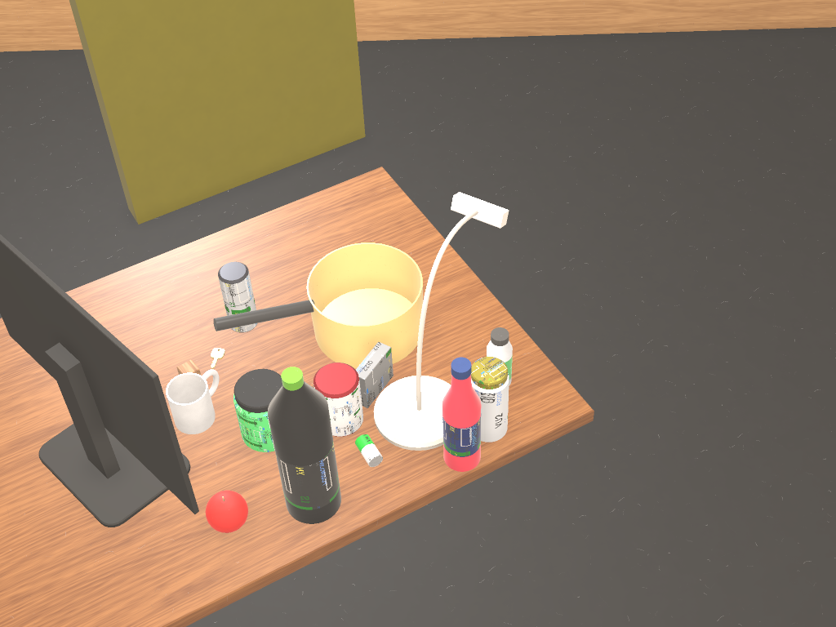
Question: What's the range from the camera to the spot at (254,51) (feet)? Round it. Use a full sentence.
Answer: The distance from the camera to the spot at (254,51) is 12 ft.

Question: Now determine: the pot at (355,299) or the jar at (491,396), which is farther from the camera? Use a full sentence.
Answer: Comparing how far the pot at (355,299) and the jar at (491,396) are from the camera, the farther is the pot.

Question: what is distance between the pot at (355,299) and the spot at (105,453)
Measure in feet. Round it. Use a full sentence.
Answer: distance from the pot at (355,299) to the spot at (105,453) is roughly 2 ft

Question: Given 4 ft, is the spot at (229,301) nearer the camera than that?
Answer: no

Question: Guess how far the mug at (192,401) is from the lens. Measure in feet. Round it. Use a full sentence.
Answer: The mug at (192,401) is at a depth of 7 ft.

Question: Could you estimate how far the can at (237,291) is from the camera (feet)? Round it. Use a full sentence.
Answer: The distance from the camera to the can at (237,291) is 7 ft.

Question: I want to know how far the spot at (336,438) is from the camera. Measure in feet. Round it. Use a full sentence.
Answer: The camera's distance to the spot at (336,438) comes out to 6 ft.

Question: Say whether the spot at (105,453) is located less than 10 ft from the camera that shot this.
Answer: yes

